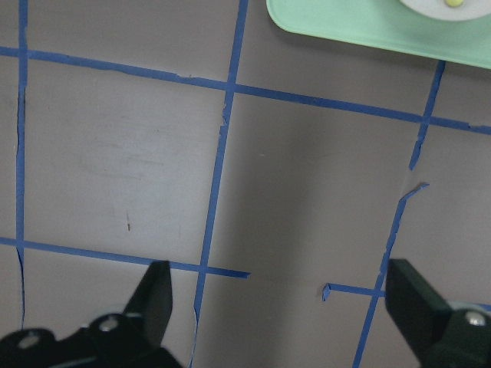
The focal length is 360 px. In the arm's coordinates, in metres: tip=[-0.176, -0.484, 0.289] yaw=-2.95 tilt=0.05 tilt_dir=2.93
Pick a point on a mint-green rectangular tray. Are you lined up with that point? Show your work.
Mint-green rectangular tray: pixel (386, 24)
Going straight down, the gripper lands at: (256, 162)
Error right in the picture ≈ 0.146 m
Error up in the picture ≈ 0.153 m
Picture right, in the arm's axes = (cos(yaw), sin(yaw)) = (cos(-2.95), sin(-2.95)) = (-0.982, -0.190)
Picture up, in the arm's axes = (-sin(yaw), cos(yaw)) = (0.190, -0.982)
Move = error right × picture right + error up × picture up = 0.146 × (-0.982, -0.190) + 0.153 × (0.190, -0.982) = (-0.114, -0.178) m
Goal = tip + move = (-0.176, -0.484) + (-0.114, -0.178) = (-0.290, -0.662) m
Length of the move = √((-0.114)² + (-0.178)²) = 0.211 m
Lined up (within 0.02 m)? 0.211 ≥ 0.02, so no
